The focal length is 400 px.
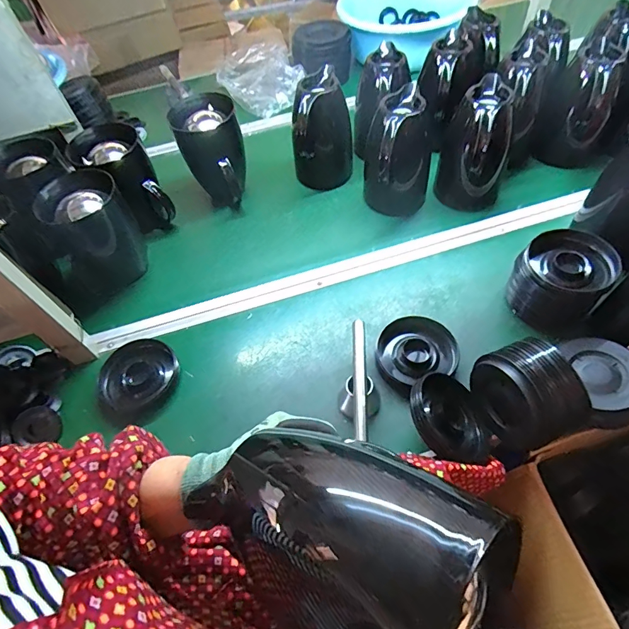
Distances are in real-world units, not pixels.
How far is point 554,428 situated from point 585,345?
0.507ft

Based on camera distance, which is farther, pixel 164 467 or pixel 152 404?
pixel 152 404

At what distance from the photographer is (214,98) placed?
31.36 inches

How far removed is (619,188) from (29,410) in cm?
97.2

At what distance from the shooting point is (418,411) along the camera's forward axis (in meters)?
0.535

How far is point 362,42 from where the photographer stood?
112.9 cm

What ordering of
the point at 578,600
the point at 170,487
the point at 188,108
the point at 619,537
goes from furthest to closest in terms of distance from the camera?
the point at 188,108 → the point at 619,537 → the point at 578,600 → the point at 170,487

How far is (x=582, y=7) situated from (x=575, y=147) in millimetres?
450

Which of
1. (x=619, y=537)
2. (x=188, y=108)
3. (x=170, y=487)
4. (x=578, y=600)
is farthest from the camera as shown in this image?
(x=188, y=108)

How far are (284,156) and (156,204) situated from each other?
1.017ft

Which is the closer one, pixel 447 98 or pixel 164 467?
pixel 164 467

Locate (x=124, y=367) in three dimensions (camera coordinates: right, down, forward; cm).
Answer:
(-30.5, 8.4, 64.6)

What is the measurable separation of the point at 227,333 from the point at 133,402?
18.2 cm

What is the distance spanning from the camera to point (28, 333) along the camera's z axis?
2.092 ft

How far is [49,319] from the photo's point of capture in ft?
1.977

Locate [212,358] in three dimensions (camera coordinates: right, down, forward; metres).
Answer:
(-0.171, 0.074, 0.670)

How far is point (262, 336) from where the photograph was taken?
2.256 ft

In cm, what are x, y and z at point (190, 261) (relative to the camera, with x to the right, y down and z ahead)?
(-25.6, -10.8, 82.9)

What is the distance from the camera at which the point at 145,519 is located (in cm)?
32.2

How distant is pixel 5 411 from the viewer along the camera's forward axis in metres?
0.596

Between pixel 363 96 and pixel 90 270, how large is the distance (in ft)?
2.184

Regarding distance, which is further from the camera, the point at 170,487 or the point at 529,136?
the point at 529,136

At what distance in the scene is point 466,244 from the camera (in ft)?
2.552
